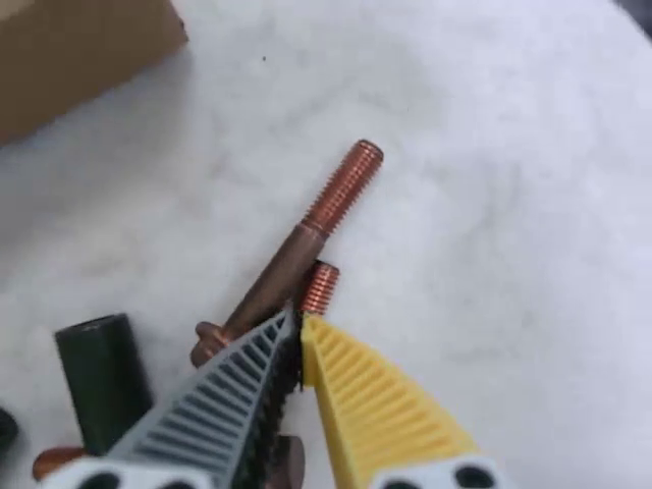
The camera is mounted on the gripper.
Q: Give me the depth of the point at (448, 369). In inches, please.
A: I'd estimate 5.3 inches.
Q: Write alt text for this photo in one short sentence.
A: A gripper with one grey and one yellow finger hovers over copper-coloured bolts and a dark green cylinder on a pale surface.
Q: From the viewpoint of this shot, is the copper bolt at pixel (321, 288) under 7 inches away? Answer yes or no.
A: Yes.
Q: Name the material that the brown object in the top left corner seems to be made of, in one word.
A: Cardboard
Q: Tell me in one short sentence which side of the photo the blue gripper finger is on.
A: There is no blue gripper finger; one is yellow, on the right, and the other is grey, on the left.
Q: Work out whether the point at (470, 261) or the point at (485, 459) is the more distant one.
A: My answer is the point at (470, 261).
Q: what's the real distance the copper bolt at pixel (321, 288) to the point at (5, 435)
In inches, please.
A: It's about 3.6 inches.
